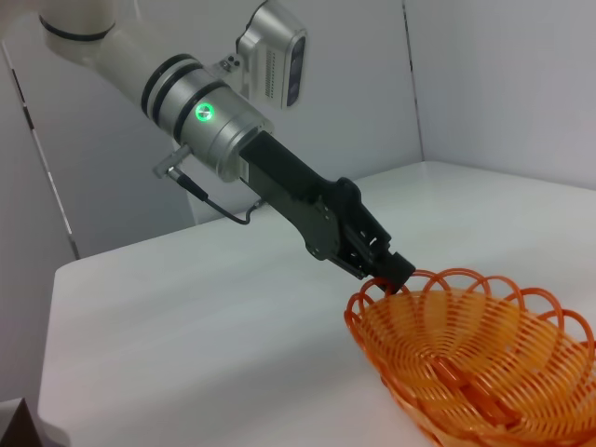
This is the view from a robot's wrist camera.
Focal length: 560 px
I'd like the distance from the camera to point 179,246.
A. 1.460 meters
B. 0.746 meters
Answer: B
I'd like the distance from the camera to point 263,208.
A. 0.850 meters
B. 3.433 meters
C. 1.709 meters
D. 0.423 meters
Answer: A
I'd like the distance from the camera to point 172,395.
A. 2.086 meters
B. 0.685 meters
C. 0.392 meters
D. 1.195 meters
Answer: C
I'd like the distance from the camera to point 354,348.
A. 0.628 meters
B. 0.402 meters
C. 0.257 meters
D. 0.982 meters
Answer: B
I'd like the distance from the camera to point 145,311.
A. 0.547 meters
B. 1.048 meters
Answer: A
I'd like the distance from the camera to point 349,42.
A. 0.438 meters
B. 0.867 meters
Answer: B
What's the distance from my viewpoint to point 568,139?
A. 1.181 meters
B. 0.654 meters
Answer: B
